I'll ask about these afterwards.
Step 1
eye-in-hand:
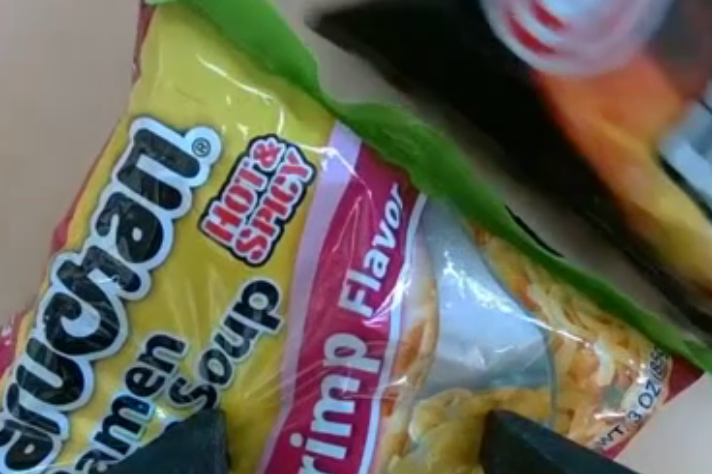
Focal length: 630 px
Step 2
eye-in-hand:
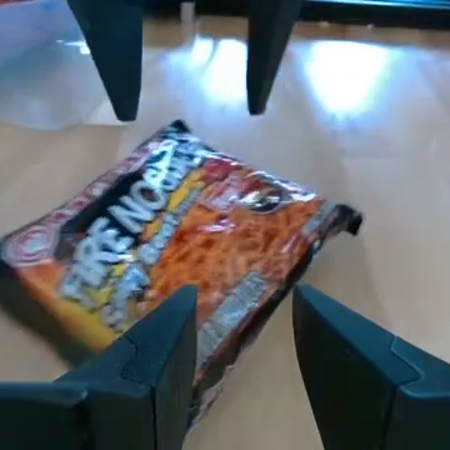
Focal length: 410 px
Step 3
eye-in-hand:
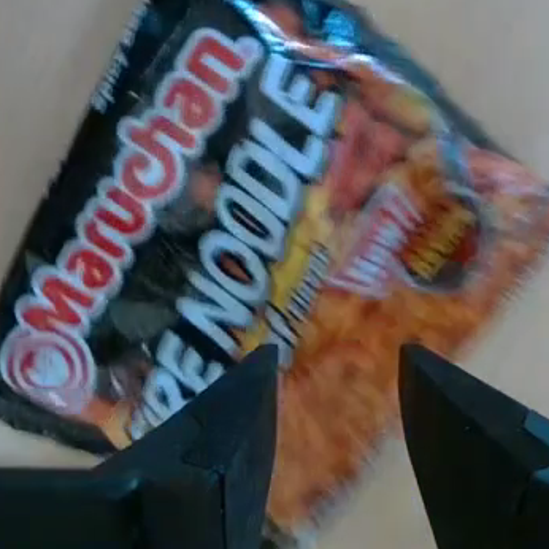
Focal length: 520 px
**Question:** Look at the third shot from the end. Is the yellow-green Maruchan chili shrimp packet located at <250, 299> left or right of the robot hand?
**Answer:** Left

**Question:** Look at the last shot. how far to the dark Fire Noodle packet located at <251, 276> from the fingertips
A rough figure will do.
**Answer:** 32 mm

